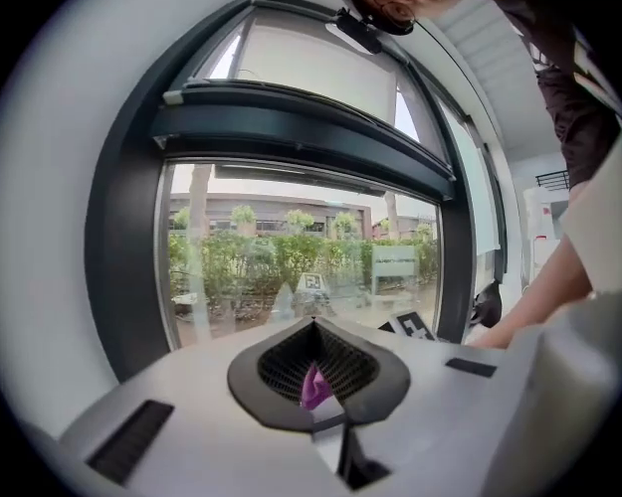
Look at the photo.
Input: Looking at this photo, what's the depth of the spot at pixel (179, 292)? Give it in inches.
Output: 9.6 in
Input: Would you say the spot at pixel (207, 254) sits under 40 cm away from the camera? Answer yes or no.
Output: Yes
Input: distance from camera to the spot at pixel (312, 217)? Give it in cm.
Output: 33.1 cm
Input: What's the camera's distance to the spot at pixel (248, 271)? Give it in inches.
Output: 11.6 in
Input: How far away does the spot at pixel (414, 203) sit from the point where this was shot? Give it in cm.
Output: 43.4 cm
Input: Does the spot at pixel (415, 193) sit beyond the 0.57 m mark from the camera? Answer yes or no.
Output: No
